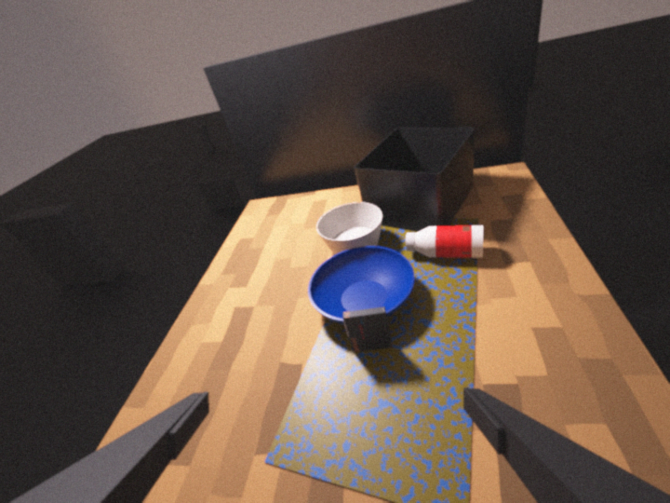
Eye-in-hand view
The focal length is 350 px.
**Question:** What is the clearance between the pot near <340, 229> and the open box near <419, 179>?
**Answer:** 1.0 centimetres

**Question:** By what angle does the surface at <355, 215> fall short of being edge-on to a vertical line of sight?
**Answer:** 16°

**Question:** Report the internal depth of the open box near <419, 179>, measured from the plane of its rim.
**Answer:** 11.5 centimetres

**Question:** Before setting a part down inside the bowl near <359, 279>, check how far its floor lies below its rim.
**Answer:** 3.5 centimetres

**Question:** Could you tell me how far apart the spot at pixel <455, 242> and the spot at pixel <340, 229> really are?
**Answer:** 22.2 centimetres

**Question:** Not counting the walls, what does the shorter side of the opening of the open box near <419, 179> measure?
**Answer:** 15.4 centimetres

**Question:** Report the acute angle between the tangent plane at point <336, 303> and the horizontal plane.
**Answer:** 26°

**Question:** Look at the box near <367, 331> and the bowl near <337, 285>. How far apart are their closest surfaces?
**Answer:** 0.8 centimetres

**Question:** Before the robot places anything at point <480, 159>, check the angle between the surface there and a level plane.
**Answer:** 90°

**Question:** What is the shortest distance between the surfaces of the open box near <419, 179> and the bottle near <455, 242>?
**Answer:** 2.5 centimetres

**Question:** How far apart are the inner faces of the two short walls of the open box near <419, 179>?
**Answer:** 17.6 centimetres

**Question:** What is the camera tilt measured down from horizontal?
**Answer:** 36°

